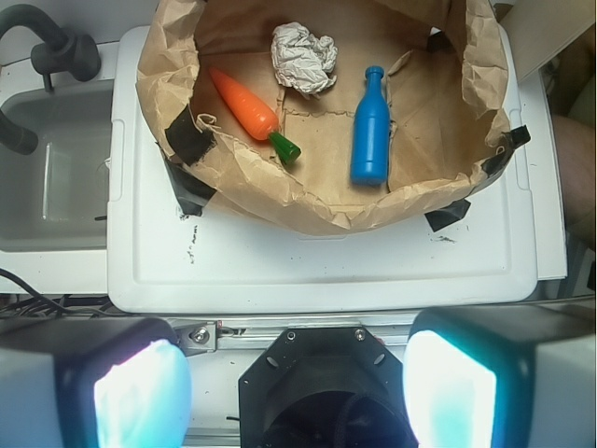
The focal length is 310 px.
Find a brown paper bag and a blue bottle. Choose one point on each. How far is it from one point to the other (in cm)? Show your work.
Brown paper bag: pixel (446, 83), depth ≈ 28.3 cm
Blue bottle: pixel (371, 119), depth ≈ 26.9 cm
Offset in the image plane ≈ 8.8 cm
Depth offset = 28.3 - 26.9 = 1.4 cm
Distance = √(offset in the image plane² + depth offset²) = √(8.8² + 1.4²) = 8.9 cm
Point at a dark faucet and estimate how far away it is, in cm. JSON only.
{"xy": [65, 51], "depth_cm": 28.5}
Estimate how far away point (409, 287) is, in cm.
27.8
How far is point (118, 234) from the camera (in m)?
0.29
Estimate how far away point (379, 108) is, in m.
0.27
